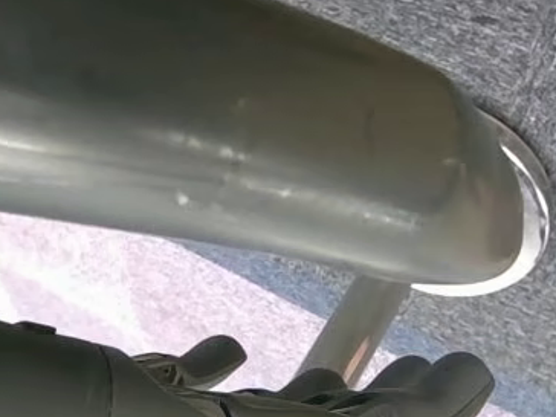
### Find the depth of point (544,326).
892 millimeters

### What distance separates point (536,6) from point (205,275)?
822 millimeters

### Identify the one closer to the camera: point (536,6) or point (507,326).
point (536,6)

### Roughly how far is point (507,326) from point (307,315) in the actual scene?
380 millimeters

### Please determine how far apart point (133,330) and point (544,326) are.
993 millimeters

### Is point (130,246) more distant from the camera than 2300 millimeters? (yes/no)
no

### Depth difference? point (133,330) vs. point (205,275).
299 millimeters

### how far away is point (307,315) from the camera in this shot
1186 millimeters

